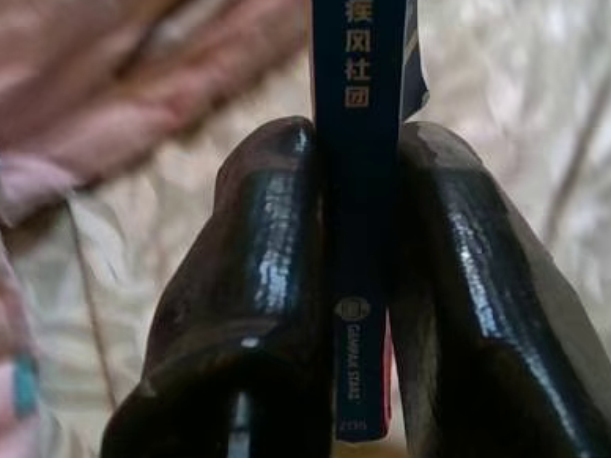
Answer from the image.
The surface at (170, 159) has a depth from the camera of 397 mm.
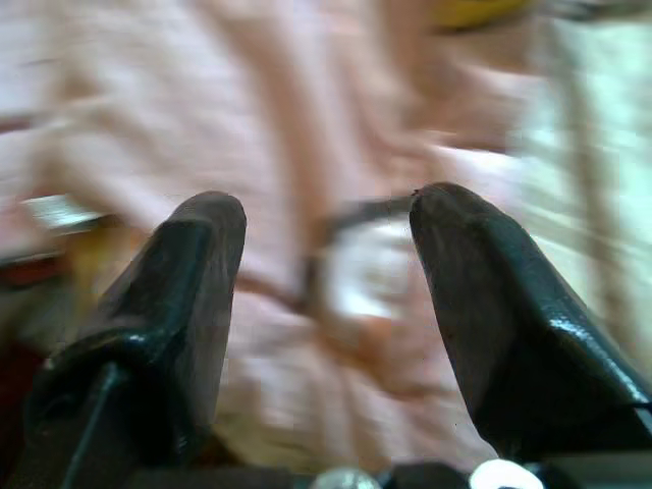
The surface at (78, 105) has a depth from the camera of 146 mm.
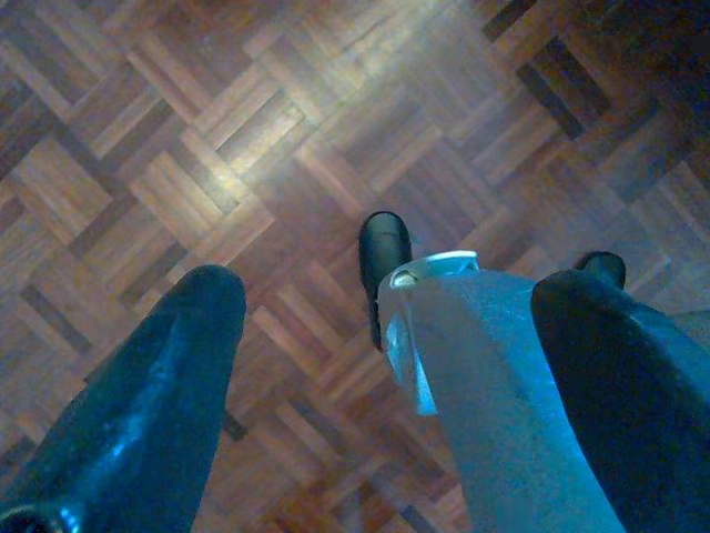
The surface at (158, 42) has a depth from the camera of 602 mm.
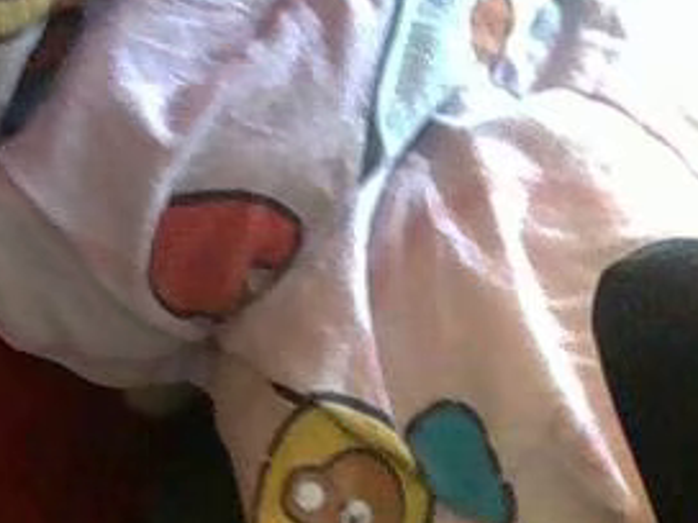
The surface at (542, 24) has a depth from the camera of 446 mm.
